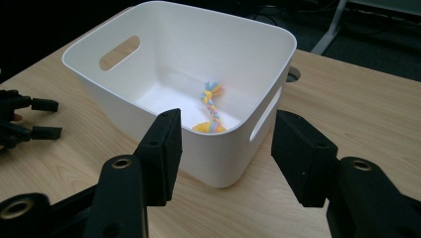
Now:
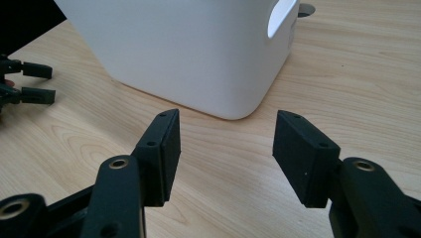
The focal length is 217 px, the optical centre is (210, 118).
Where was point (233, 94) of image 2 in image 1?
[219, 177]
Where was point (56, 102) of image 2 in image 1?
[60, 139]
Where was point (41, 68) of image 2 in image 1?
[48, 103]
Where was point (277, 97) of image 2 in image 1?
[257, 168]
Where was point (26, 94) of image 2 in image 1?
[36, 133]
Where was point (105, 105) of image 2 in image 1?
[107, 151]
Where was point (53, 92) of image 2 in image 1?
[59, 130]
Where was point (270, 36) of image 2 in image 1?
[252, 138]
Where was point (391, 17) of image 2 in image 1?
[360, 97]
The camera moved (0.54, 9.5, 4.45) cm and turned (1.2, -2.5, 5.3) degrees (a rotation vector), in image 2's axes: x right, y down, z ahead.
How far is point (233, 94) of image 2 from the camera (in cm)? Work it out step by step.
Same point in image 1: (219, 177)
Lens distortion: small
Corrected for the turn = (219, 177) rotated by (-1.2, 2.5, -5.3) degrees = (234, 181)
Disparity in y = 181 − 94 = 87 px
Pixels from centre = 181 − 118 = 63 px
Depth = (focal length × move down − pixels from centre × move ahead) ÷ disparity = (217 × 9.5 − 63 × 4.45) ÷ 87 = (2061.5 − 280.35) ÷ 87 = 1781.15 ÷ 87 = 20.5 cm
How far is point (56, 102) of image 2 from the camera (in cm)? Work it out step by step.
Same point in image 1: (60, 139)
Lens distortion: small
Corrected for the turn = (60, 139) rotated by (-1.2, 2.5, -5.3) degrees = (76, 156)
Disparity in y = 156 − 102 = 54 px
Pixels from centre = 156 − 118 = 38 px
Depth = (focal length × move down − pixels from centre × move ahead) ÷ disparity = (217 × 9.5 − 38 × 4.45) ÷ 54 = (2061.5 − 169.1) ÷ 54 = 1892.4 ÷ 54 = 35.0 cm
